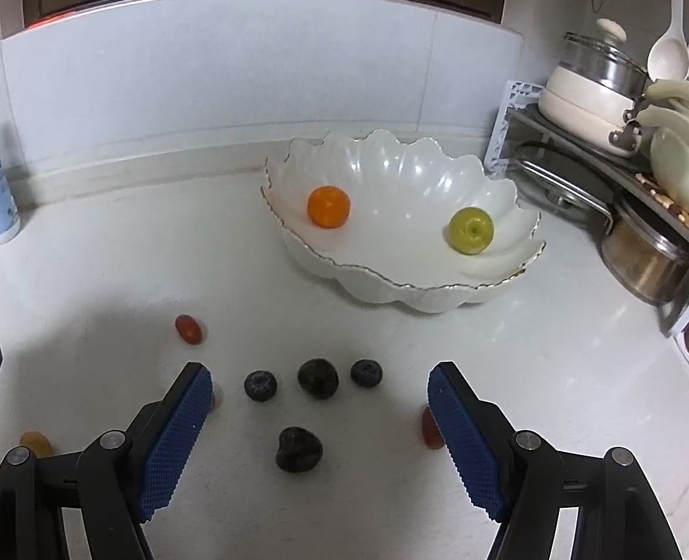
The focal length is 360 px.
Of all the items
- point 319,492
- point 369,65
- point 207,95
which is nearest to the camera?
point 319,492

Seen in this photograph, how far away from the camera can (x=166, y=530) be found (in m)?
0.156

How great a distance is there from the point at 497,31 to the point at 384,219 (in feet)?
1.249

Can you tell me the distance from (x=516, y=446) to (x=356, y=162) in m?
0.399

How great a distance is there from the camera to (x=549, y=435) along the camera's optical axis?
23.0cm

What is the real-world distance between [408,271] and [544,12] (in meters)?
0.538

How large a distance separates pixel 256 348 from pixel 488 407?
20.6 centimetres

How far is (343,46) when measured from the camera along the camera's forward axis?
39.8 cm

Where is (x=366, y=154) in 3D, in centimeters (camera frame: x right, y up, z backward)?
(2.8, 15.4, -42.7)

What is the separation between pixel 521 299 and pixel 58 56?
0.598 meters

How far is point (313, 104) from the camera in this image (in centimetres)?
44.4

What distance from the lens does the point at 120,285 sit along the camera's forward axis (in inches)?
11.35

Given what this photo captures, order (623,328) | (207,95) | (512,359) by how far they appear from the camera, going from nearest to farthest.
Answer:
(512,359) → (623,328) → (207,95)

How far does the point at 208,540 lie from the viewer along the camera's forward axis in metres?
0.157

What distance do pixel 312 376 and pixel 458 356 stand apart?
124mm

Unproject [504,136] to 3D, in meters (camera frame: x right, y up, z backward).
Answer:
(0.253, 0.221, -0.495)

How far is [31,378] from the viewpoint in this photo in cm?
20.1

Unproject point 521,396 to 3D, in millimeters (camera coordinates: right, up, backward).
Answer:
(143, -93, -255)

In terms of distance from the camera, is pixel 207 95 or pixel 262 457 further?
pixel 207 95

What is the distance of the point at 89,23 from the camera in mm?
258

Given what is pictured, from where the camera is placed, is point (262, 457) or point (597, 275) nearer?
point (262, 457)

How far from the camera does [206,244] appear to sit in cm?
34.5

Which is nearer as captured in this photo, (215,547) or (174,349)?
(215,547)
